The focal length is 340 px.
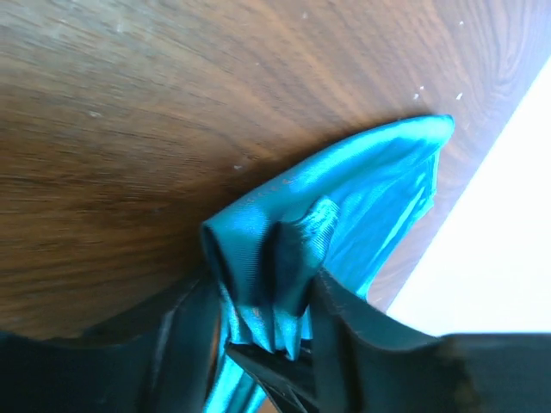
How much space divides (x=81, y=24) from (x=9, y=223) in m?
0.05

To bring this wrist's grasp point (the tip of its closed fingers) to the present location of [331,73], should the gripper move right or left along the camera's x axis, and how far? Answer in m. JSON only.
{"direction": "right", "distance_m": 0.030}

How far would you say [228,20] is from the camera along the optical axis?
3.74 inches

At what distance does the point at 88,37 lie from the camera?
7.3cm

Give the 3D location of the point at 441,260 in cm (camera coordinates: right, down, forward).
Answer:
(31.0, 9.9, 64.7)

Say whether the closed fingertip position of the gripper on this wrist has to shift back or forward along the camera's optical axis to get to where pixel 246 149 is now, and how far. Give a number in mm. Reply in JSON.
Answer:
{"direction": "back", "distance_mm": 20}

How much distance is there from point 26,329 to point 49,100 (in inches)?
2.74

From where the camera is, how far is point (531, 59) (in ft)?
1.39

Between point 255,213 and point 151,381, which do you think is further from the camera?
point 255,213

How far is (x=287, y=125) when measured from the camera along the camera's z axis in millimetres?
139

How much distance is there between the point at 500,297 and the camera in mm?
593

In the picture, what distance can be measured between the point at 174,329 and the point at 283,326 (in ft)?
0.21

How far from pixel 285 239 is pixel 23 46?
95 mm

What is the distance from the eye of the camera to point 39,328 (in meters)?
0.10

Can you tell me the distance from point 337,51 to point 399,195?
15.7 centimetres

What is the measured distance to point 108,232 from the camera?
0.338ft

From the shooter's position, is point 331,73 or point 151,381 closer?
point 151,381

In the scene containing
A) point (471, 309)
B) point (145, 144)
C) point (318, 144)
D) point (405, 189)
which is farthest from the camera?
point (471, 309)

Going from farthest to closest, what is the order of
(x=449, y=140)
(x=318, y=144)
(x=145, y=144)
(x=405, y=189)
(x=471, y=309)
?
(x=471, y=309), (x=449, y=140), (x=405, y=189), (x=318, y=144), (x=145, y=144)

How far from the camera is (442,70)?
22.8cm

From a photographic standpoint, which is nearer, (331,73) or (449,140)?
(331,73)

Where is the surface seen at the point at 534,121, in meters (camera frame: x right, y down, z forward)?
(0.431, -0.149, 0.564)

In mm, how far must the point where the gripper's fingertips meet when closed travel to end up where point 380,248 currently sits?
195

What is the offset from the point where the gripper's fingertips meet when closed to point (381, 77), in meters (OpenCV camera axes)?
(0.060, -0.093, 0.025)

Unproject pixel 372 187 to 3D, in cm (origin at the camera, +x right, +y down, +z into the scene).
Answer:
(5.8, -1.4, 21.5)

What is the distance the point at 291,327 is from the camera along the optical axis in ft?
0.43
